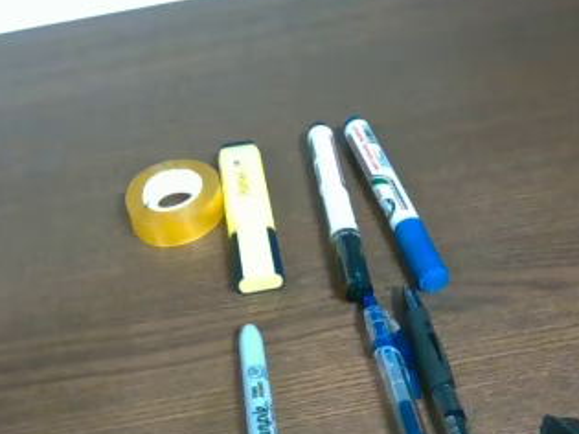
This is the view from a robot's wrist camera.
The depth of the surface at (30, 420) is 25cm.
From the camera's viewpoint, the closer of the surface at (287, 177) and the surface at (530, 262) is the surface at (530, 262).
The surface at (107, 184) is at a depth of 37cm.
The camera sees the surface at (76, 243) at a depth of 34cm.
The 3D distance between the surface at (107, 184) and the surface at (287, 177) comes to 12cm.
The surface at (392, 236) has a depth from the camera of 32cm.
The surface at (89, 118) has a depth from the camera of 43cm.
